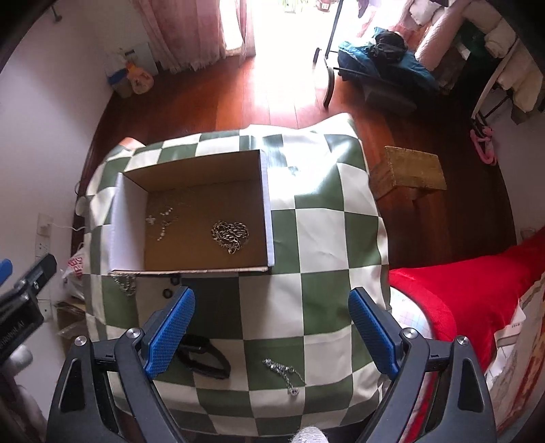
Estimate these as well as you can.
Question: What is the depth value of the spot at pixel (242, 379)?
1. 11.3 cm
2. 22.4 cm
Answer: 2

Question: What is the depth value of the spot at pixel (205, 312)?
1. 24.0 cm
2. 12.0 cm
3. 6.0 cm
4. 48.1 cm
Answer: 1

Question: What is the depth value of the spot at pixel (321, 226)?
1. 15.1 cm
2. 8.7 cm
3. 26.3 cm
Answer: 3

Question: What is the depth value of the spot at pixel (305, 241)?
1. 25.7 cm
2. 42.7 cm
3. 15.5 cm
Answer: 1

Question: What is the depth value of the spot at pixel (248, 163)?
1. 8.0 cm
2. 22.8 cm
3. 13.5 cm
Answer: 2

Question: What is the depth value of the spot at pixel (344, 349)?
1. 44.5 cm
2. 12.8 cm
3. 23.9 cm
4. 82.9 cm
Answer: 3

